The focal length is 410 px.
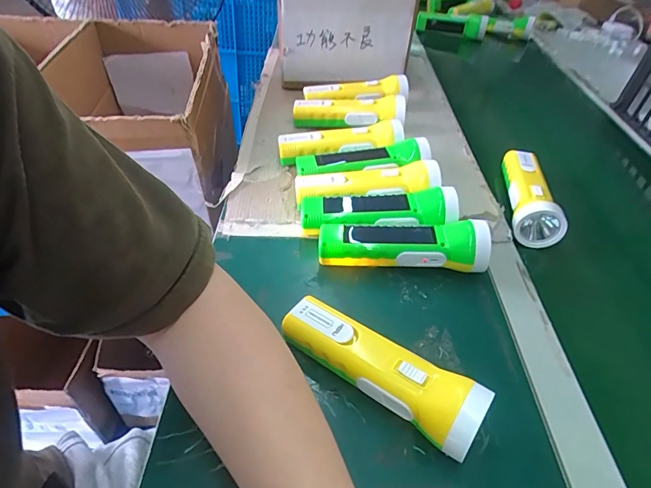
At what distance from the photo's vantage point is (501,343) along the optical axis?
14.47 inches

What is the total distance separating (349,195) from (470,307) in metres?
0.17

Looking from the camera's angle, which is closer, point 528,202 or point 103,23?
point 528,202

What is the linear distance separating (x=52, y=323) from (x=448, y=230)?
34.5 cm

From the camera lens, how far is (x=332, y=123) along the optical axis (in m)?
0.62

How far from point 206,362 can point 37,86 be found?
182mm

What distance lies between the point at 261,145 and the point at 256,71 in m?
0.83

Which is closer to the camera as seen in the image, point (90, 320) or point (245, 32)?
point (90, 320)

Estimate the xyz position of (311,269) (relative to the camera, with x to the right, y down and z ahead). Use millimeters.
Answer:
(-15, 26, 427)

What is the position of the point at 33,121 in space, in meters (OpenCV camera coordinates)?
(-0.156, -0.065, 0.221)

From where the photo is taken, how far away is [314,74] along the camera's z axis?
0.72 metres

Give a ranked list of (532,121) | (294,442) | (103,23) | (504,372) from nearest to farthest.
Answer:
(294,442) → (504,372) → (103,23) → (532,121)

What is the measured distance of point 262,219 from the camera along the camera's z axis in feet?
1.56

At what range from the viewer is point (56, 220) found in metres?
0.23

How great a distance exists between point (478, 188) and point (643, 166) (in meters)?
0.34

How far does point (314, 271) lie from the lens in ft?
1.40

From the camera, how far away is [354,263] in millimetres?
420

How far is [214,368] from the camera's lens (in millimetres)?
252

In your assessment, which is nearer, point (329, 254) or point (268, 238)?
point (329, 254)

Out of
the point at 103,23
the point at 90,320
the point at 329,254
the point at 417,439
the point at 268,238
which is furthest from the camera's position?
the point at 103,23

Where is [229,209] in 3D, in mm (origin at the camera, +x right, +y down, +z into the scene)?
(-114, -41, 490)

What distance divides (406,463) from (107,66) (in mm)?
791

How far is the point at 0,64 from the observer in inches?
7.97
